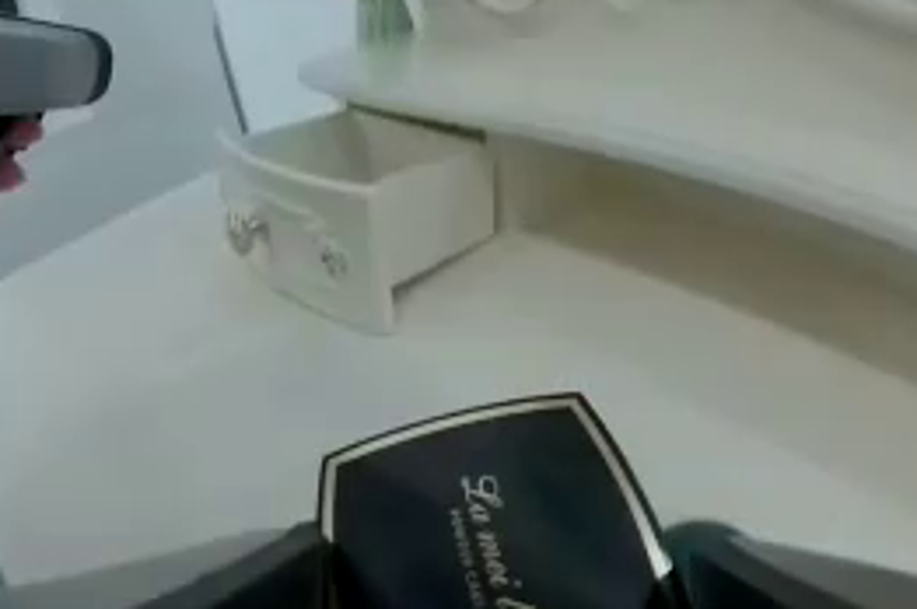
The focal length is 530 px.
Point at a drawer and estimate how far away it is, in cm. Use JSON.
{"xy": [348, 204], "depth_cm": 23.0}
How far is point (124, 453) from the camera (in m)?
0.21
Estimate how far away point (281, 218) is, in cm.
25.9
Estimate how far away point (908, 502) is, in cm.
16.8
